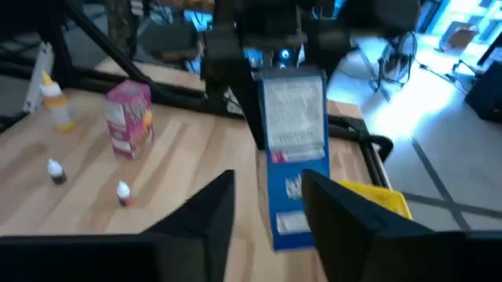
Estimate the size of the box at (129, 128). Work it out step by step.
Real size ≈ 13.8 cm
Endpoints: (127, 80), (131, 157)
Size in pixels = √((131 - 127)² + (157 - 80)²) = 77 px
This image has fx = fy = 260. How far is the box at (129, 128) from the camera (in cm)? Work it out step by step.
Distance from the camera = focal length · real size / size in pixels = 260 · 13.8 / 77 = 46.6 cm
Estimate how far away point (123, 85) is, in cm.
43.6
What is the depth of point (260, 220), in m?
0.42
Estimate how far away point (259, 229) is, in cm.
40.7
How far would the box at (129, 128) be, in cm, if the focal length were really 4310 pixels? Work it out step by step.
Distance from the camera = focal length · real size / size in pixels = 4310 · 13.8 / 77 = 772.4 cm
